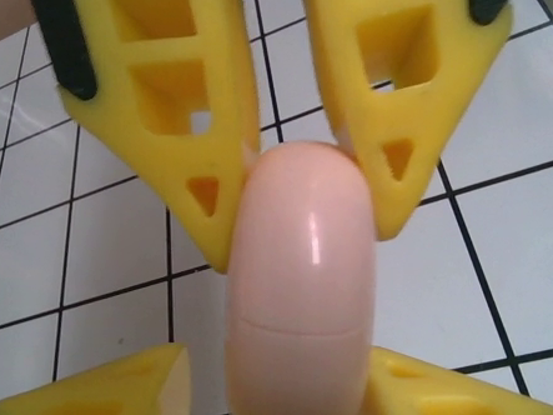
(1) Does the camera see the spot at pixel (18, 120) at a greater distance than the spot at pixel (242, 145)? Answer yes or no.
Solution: yes
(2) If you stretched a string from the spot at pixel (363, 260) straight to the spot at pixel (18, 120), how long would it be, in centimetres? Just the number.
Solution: 55.0
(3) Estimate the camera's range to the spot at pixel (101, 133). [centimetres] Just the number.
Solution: 7.0
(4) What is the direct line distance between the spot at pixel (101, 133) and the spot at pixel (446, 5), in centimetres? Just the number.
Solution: 5.1
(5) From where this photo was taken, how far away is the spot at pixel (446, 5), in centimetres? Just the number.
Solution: 6.6
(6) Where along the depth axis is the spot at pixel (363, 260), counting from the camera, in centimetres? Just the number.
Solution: 6.7
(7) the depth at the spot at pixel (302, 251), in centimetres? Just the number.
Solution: 6.3
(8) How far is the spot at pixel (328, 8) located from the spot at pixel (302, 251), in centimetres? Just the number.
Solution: 3.3
